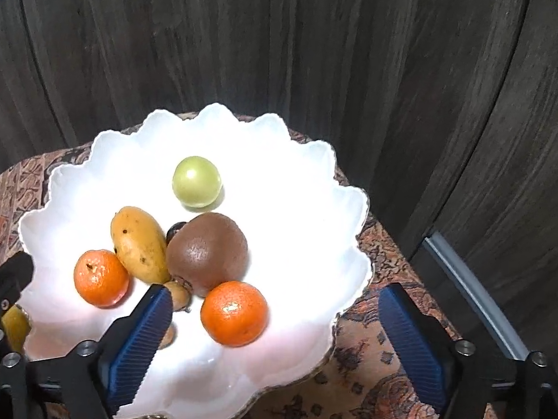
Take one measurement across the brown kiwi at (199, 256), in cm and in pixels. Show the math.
True size ≈ 6.1 cm
Edge pixels: (169, 271), (244, 235)
Apparent size = √((244 − 169)² + (271 − 235)²) = 83 px
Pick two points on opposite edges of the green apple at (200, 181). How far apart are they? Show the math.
True size ≈ 4.6 cm
Edge pixels: (172, 186), (221, 179)
Apparent size = √((221 − 172)² + (186 − 179)²) = 49 px
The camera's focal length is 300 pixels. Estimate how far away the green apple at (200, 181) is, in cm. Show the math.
Depth = focal length × true size ÷ apparent size = 300 × 4.6 ÷ 49 = 28.2 cm
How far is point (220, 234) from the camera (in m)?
0.201
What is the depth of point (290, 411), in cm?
16.9
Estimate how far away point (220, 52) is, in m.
0.459
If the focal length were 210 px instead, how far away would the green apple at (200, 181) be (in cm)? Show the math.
Depth = focal length × true size ÷ apparent size = 210 × 4.6 ÷ 49 = 19.7 cm
